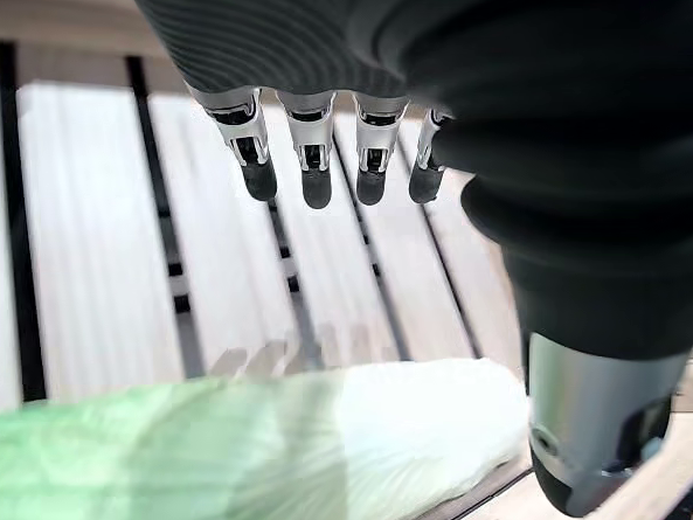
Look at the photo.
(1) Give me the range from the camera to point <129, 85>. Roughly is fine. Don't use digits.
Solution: twenty-six centimetres
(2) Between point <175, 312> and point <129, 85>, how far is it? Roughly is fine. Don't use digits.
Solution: seventeen centimetres
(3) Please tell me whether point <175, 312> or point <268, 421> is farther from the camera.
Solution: point <175, 312>
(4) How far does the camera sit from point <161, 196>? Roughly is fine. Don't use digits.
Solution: twenty-five centimetres
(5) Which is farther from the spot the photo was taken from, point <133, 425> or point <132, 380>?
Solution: point <132, 380>
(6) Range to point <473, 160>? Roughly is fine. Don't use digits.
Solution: six centimetres
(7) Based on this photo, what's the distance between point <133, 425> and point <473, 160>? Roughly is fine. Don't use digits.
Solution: sixteen centimetres
